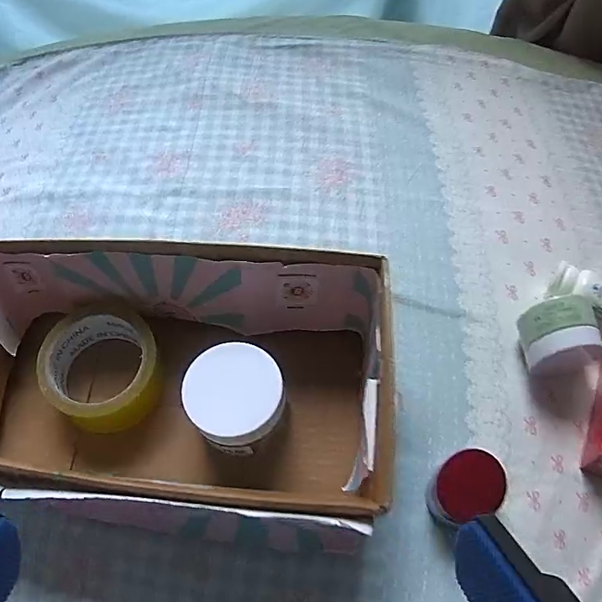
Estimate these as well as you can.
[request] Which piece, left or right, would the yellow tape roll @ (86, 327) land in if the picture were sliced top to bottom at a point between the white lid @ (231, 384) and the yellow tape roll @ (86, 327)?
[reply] Left.
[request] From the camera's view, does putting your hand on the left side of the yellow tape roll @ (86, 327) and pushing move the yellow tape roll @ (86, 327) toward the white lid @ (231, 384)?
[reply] Yes.
